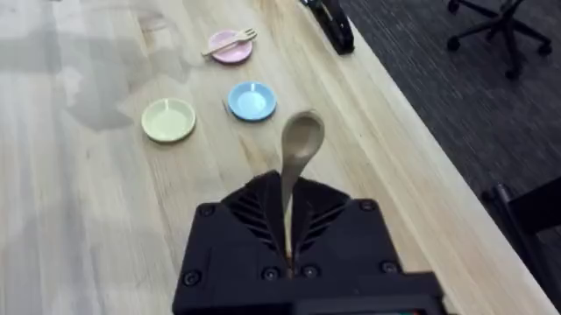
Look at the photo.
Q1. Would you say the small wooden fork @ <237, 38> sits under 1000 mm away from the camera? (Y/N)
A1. Y.

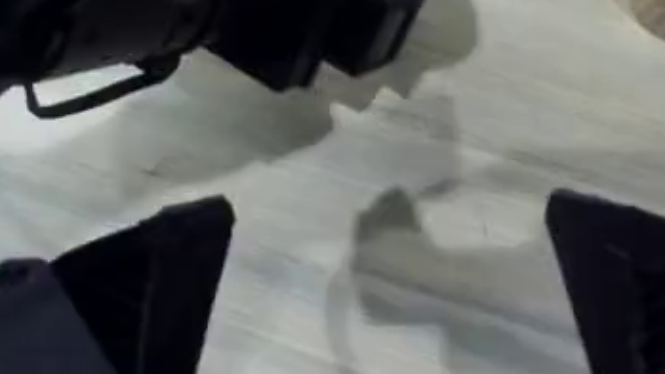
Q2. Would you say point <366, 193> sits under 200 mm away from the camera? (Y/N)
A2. N.

